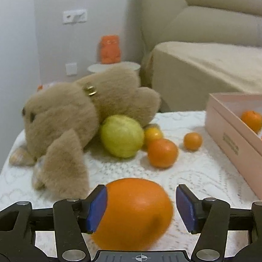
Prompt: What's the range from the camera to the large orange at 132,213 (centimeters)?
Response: Approximately 15.5 centimeters

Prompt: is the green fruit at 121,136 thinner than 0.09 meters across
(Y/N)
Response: Y

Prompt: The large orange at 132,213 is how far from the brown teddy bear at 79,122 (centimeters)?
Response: Approximately 17.1 centimeters

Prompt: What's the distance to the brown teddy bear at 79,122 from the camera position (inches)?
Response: Approximately 11.5 inches

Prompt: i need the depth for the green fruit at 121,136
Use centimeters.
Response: Approximately 30.7 centimeters

